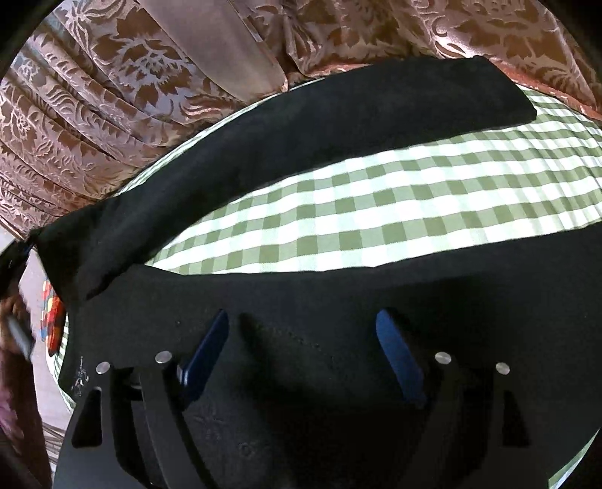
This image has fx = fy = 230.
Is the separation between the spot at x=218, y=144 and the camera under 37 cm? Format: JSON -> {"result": true}
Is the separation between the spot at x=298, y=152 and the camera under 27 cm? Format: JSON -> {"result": true}
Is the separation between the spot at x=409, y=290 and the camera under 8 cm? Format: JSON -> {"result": false}
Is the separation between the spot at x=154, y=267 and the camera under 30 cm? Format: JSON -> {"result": true}
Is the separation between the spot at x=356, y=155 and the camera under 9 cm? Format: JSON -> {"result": false}
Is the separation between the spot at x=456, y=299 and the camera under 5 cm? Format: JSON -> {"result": false}
